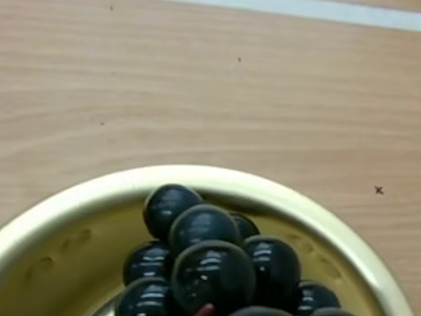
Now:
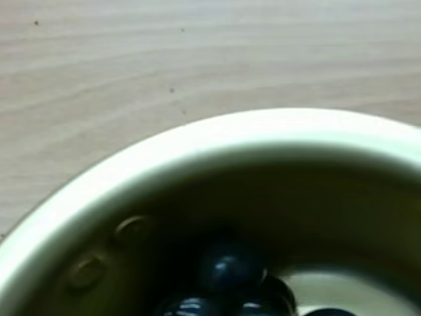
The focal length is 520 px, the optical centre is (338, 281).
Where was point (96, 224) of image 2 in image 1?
[55, 235]
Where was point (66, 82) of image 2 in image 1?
[8, 106]
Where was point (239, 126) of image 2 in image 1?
[164, 175]
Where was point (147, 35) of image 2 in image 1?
[83, 75]
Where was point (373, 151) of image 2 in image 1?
[255, 200]
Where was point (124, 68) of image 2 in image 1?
[62, 101]
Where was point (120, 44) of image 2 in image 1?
[59, 80]
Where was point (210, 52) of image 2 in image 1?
[136, 96]
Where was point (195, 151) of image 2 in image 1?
[132, 190]
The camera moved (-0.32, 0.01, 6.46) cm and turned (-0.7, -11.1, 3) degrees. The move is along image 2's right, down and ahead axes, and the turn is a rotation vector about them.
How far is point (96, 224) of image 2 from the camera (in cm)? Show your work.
Same point in image 1: (55, 235)
Lens distortion: small
Without the rotation = (55, 235) rotated by (0.7, 11.1, -3) degrees = (172, 244)
Disparity in x = 172 - 96 = 76 px
Pixels from centre = 172 - 338 = -166 px
Depth = (focal length × move right - pixels from centre × move ahead) / disparity = (520 × (-0.32) - (-166) × 6.46) / 76 = (-166.4 - (-1072.36)) / 76 = 905.96 / 76 = 11.9 cm
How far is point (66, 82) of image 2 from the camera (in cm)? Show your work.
Same point in image 1: (8, 106)
Lens distortion: too large to triangulate
Estimated depth ≈ 20.1 cm
